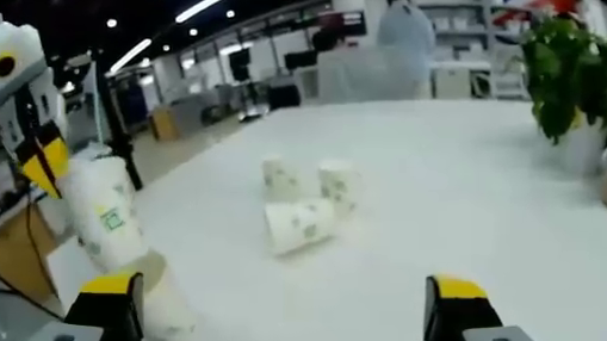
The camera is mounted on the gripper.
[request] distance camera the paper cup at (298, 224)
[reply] 29.2 cm
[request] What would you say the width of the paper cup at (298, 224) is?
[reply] 5.5 cm
